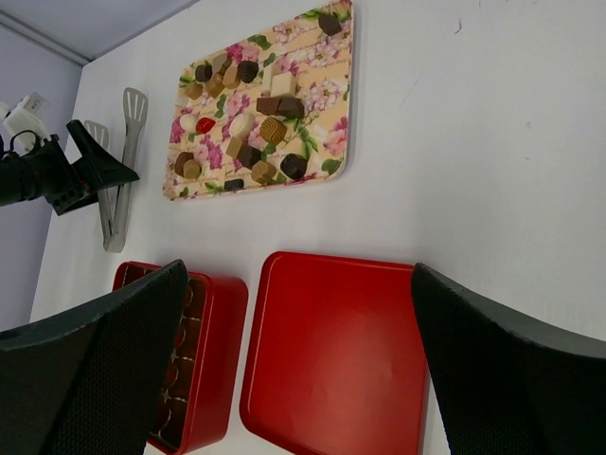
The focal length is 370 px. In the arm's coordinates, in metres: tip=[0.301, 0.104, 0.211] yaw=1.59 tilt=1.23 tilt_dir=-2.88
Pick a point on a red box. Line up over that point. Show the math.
Red box: pixel (225, 299)
Going straight down, the gripper lands at: (437, 304)
Offset right in the picture ≈ -0.210 m
Offset up in the picture ≈ 0.012 m
Picture right, in the arm's axes = (cos(yaw), sin(yaw)) = (cos(1.59), sin(1.59)) = (-0.019, 1.000)
Picture up, in the arm's axes = (-sin(yaw), cos(yaw)) = (-1.000, -0.019)
Move = offset right × picture right + offset up × picture up = -0.210 × (-0.019, 1.000) + 0.012 × (-1.000, -0.019) = (-0.008, -0.210) m
Goal = tip + move = (0.301, 0.104) + (-0.008, -0.210) = (0.293, -0.106) m
Length of the move = √((-0.008)² + (-0.210)²) = 0.210 m
Lined up already (within 0.02 m)? 0.210 ≥ 0.02, so no
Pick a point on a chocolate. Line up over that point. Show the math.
Chocolate: pixel (294, 165)
Going straight down, the gripper lands at: (437, 304)
Offset right in the picture ≈ -0.132 m
Offset up in the picture ≈ 0.151 m
Picture right, in the arm's axes = (cos(yaw), sin(yaw)) = (cos(1.59), sin(1.59)) = (-0.019, 1.000)
Picture up, in the arm's axes = (-sin(yaw), cos(yaw)) = (-1.000, -0.019)
Move = offset right × picture right + offset up × picture up = -0.132 × (-0.019, 1.000) + 0.151 × (-1.000, -0.019) = (-0.148, -0.135) m
Goal = tip + move = (0.301, 0.104) + (-0.148, -0.135) = (0.153, -0.031) m
Length of the move = √((-0.148)² + (-0.135)²) = 0.200 m
Lined up already (within 0.02 m)? 0.200 ≥ 0.02, so no
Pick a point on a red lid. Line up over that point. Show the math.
Red lid: pixel (335, 376)
Going straight down, the gripper lands at: (437, 304)
Offset right in the picture ≈ -0.099 m
Offset up in the picture ≈ -0.062 m
Picture right, in the arm's axes = (cos(yaw), sin(yaw)) = (cos(1.59), sin(1.59)) = (-0.019, 1.000)
Picture up, in the arm's axes = (-sin(yaw), cos(yaw)) = (-1.000, -0.019)
Move = offset right × picture right + offset up × picture up = -0.099 × (-0.019, 1.000) + (-0.062) × (-1.000, -0.019) = (0.064, -0.098) m
Goal = tip + move = (0.301, 0.104) + (0.064, -0.098) = (0.365, 0.006) m
Length of the move = √(0.064² + (-0.098)²) = 0.117 m
Lined up already (within 0.02 m)? 0.117 ≥ 0.02, so no
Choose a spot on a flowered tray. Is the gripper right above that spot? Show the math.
Flowered tray: pixel (295, 45)
Going straight down, the gripper lands at: (437, 304)
Offset right in the picture ≈ -0.136 m
Offset up in the picture ≈ 0.316 m
Picture right, in the arm's axes = (cos(yaw), sin(yaw)) = (cos(1.59), sin(1.59)) = (-0.019, 1.000)
Picture up, in the arm's axes = (-sin(yaw), cos(yaw)) = (-1.000, -0.019)
Move = offset right × picture right + offset up × picture up = -0.136 × (-0.019, 1.000) + 0.316 × (-1.000, -0.019) = (-0.313, -0.142) m
Goal = tip + move = (0.301, 0.104) + (-0.313, -0.142) = (-0.012, -0.038) m
Length of the move = √((-0.313)² + (-0.142)²) = 0.344 m
Lined up (within 0.02 m)? 0.344 ≥ 0.02, so no
